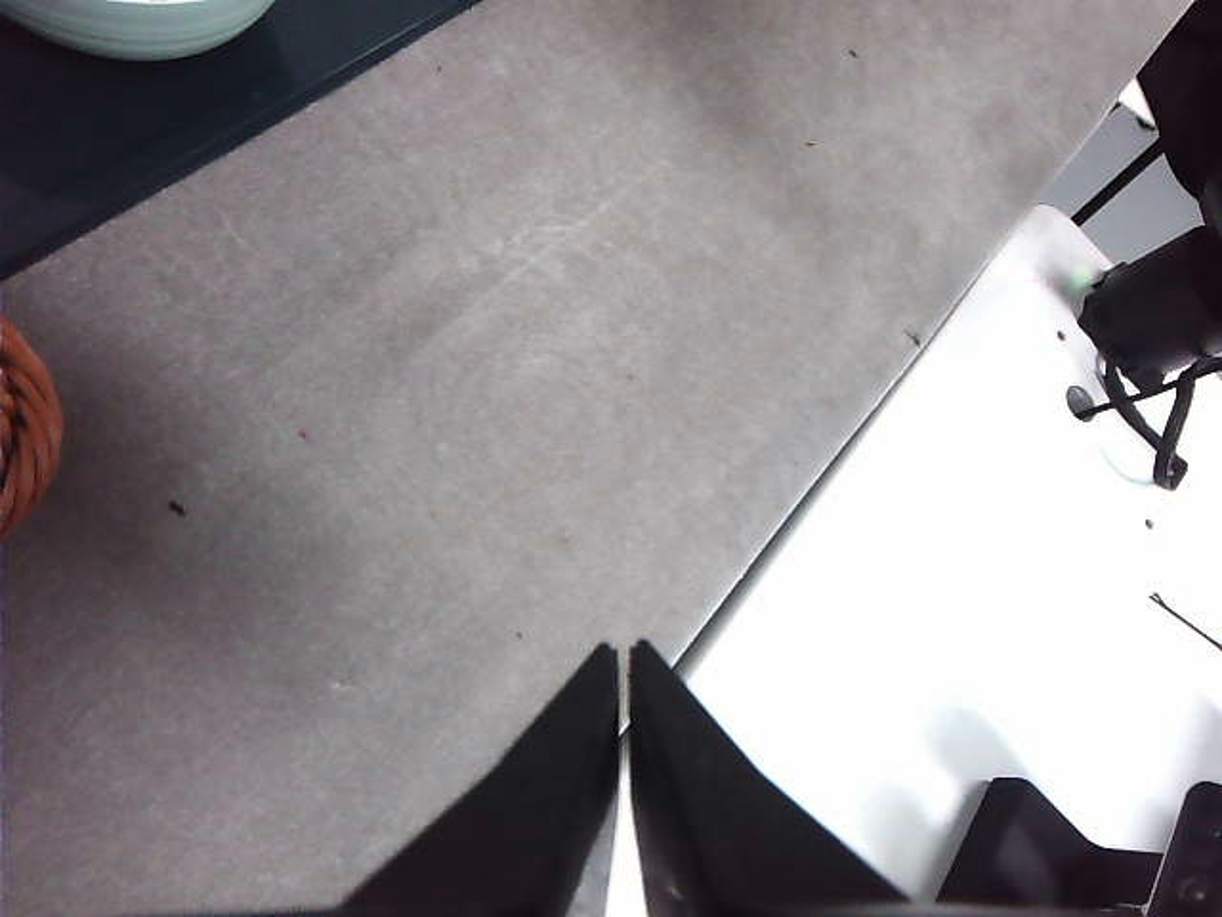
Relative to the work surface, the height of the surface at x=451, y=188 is 0.0 cm.
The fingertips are 17.0 cm off the work surface.
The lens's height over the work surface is 28.4 cm.
